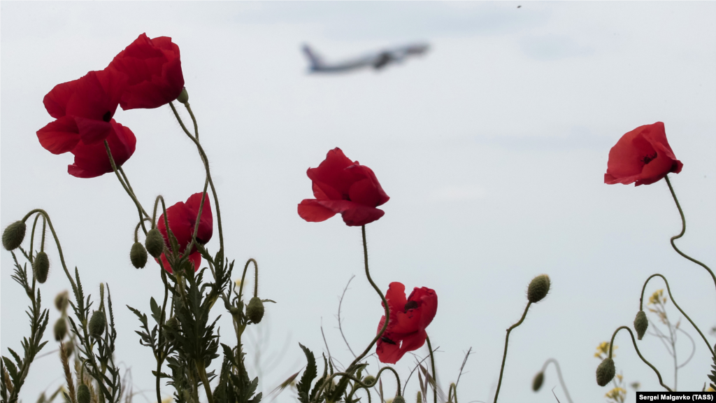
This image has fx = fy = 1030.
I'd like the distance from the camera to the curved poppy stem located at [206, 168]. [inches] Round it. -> 31 in.
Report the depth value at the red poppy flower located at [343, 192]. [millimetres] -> 812 mm.
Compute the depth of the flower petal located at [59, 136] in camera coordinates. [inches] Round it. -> 33 in.
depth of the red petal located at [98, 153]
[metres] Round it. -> 0.86 m.
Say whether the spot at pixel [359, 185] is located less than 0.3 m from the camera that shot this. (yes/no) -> No.
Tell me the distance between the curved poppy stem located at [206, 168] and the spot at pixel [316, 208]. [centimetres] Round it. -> 9 cm.
